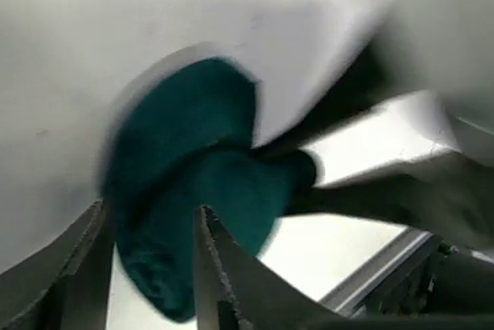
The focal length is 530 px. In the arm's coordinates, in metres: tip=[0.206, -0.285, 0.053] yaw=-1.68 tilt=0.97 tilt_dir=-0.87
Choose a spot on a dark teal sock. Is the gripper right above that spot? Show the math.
Dark teal sock: pixel (180, 154)
Spot straight below the gripper: (63, 180)
Offset right in the image: about 0.041 m
Offset up in the image: about 0.004 m
Image right, in the arm's axes = (cos(yaw), sin(yaw)) = (cos(-1.68), sin(-1.68)) = (-0.109, -0.994)
Image up, in the arm's axes = (-sin(yaw), cos(yaw)) = (0.994, -0.109)
Move = offset right * image right + offset up * image up = 0.041 * (-0.109, -0.994) + 0.004 * (0.994, -0.109) = (0.000, -0.041) m
Goal = tip + move = (0.206, -0.285) + (0.000, -0.041) = (0.206, -0.326) m
Length of the move = sqrt(0.000^2 + (-0.041)^2) = 0.041 m
Lined up (within 0.02 m)? 0.041 >= 0.02, so no
